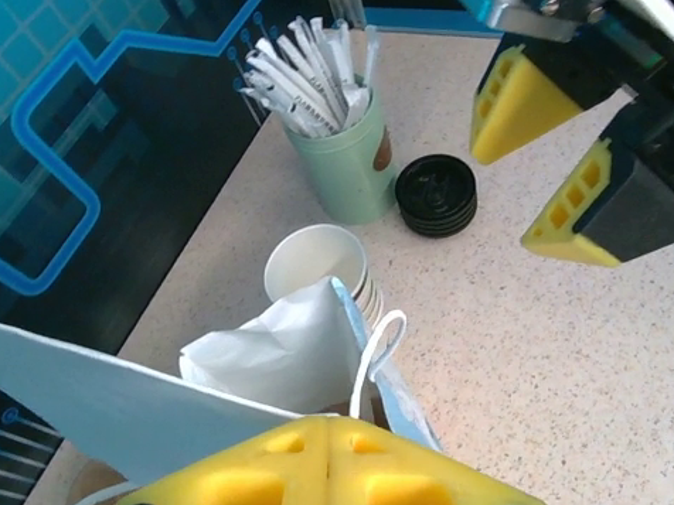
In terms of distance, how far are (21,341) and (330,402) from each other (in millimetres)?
383

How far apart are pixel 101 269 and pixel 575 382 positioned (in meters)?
0.525

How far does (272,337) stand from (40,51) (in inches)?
15.03

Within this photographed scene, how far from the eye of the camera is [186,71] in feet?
2.242

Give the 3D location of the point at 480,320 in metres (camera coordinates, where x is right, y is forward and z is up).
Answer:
(0.151, 0.585, -0.071)

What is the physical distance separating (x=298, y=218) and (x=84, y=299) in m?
0.278

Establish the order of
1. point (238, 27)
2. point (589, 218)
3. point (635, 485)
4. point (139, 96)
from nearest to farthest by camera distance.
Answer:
point (589, 218) → point (635, 485) → point (139, 96) → point (238, 27)

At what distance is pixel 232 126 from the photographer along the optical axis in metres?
0.782

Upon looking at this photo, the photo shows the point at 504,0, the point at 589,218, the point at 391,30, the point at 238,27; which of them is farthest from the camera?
the point at 391,30

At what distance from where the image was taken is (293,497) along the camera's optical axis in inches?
2.62

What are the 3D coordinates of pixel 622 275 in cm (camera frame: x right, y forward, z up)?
(29.1, 56.9, -2.3)

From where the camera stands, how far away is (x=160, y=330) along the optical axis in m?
0.688

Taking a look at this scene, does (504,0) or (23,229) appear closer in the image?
(504,0)

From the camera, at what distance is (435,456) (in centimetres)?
7.7

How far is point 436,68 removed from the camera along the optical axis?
80.3 centimetres

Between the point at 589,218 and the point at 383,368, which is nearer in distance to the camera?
the point at 589,218

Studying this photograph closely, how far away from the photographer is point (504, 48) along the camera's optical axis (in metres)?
0.289

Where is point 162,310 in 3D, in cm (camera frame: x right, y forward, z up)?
(-22.6, 70.5, -7.5)

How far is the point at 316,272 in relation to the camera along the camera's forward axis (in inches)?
20.38

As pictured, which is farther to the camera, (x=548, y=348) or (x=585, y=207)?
(x=548, y=348)

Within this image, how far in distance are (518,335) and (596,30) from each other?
380 millimetres

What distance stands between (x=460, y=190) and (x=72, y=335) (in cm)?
47.3

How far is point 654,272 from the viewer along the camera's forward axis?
0.562 m
